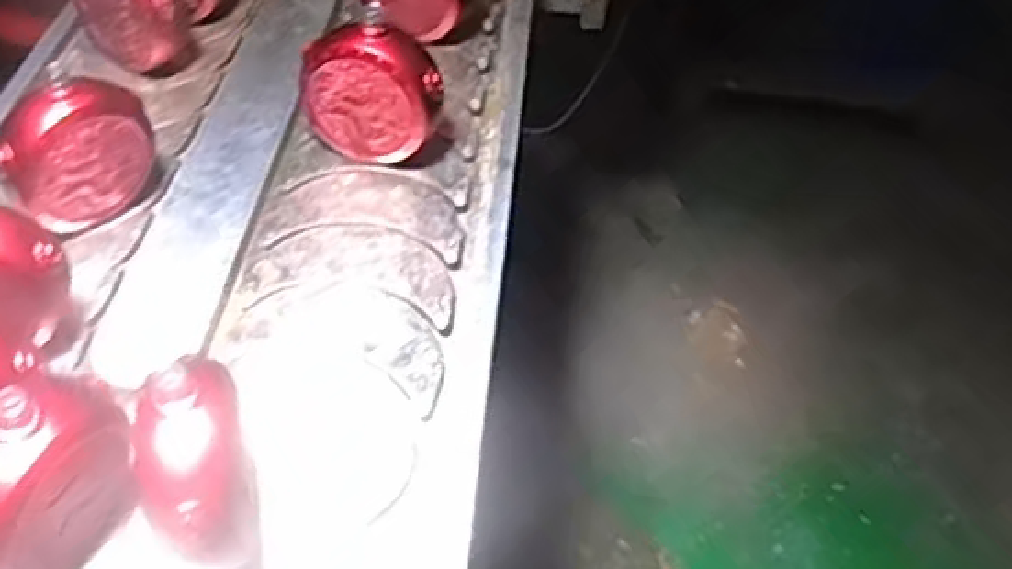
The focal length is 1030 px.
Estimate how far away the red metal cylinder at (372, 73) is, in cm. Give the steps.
Opposite edges: (314, 40), (421, 150)
True span ≈ 14.7 cm
Span in the image = √((421 − 314)² + (150 − 40)²) = 153 px
Depth = focal length × true span ÷ span in the image = 1030 × 14.7 ÷ 153 = 99.0 cm
